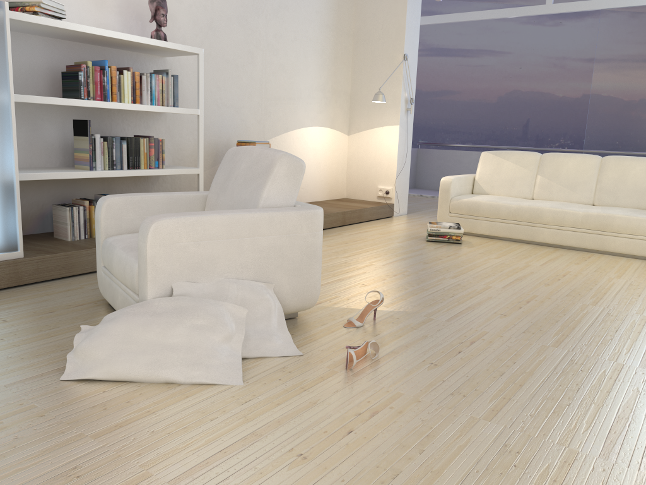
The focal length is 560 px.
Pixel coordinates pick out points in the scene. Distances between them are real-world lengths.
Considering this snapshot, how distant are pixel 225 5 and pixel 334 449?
14.7ft

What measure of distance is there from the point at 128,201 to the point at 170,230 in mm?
786

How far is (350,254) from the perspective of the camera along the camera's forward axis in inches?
177

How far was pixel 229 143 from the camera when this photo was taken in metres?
5.37

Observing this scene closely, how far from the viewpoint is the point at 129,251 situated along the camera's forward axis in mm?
2555

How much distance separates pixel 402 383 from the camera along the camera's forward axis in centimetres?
217

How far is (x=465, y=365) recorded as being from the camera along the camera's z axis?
2.36 meters

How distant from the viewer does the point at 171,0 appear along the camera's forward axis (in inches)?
182

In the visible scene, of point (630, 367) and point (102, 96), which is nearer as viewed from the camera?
point (630, 367)

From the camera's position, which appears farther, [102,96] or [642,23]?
[642,23]

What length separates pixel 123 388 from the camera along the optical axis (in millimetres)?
2027

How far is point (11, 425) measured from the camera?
5.71ft

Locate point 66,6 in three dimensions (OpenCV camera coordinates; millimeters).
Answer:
(-1797, -1651, 3920)

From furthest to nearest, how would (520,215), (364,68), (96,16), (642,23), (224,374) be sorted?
1. (642,23)
2. (364,68)
3. (520,215)
4. (96,16)
5. (224,374)

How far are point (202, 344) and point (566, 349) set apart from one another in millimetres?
1654

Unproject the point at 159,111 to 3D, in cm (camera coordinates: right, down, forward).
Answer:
(-120, -97, 413)

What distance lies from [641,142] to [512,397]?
21.8 feet

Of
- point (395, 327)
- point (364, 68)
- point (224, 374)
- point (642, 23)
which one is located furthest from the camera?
point (642, 23)

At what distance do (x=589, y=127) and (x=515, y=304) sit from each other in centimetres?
549

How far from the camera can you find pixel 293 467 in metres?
1.59

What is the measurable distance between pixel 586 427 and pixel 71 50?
3.95 metres

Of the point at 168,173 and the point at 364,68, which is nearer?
the point at 168,173

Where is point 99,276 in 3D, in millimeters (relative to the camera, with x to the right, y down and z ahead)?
(-1186, 183, 2976)
